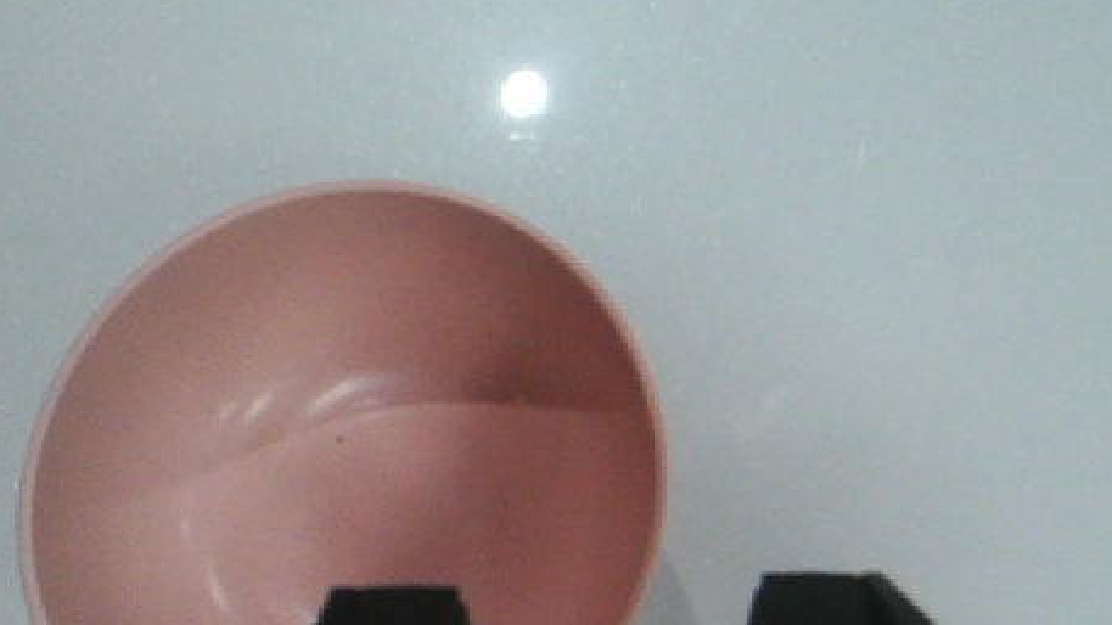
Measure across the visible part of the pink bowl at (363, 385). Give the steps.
Actual span ≈ 12.9 cm
Opposite edges: (24, 497), (663, 467)
Span in pixels = √((663 − 24)² + (497 − 467)²) = 640 px
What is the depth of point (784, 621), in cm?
10.7
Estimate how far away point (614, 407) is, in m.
0.259
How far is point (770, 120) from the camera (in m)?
0.330
